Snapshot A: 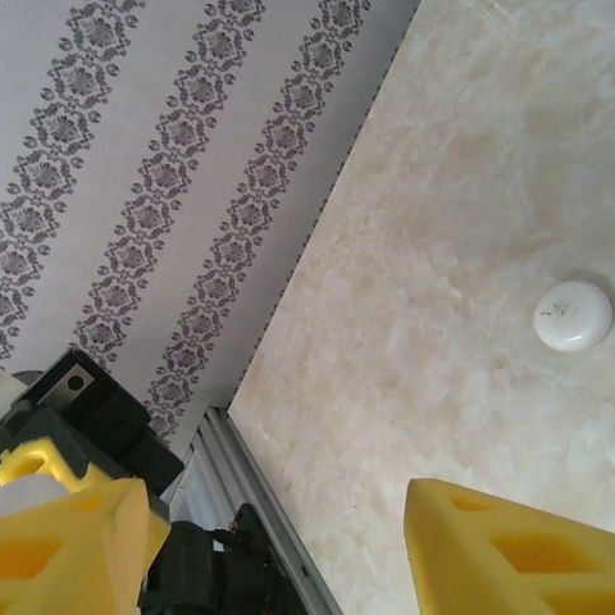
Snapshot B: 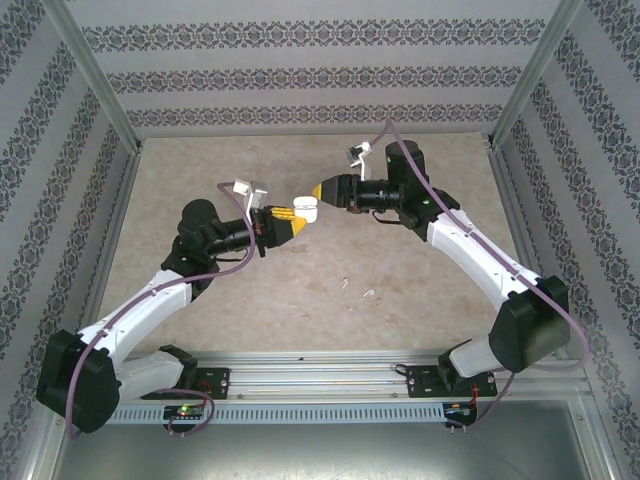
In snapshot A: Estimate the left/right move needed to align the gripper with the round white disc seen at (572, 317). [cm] right: 19.9
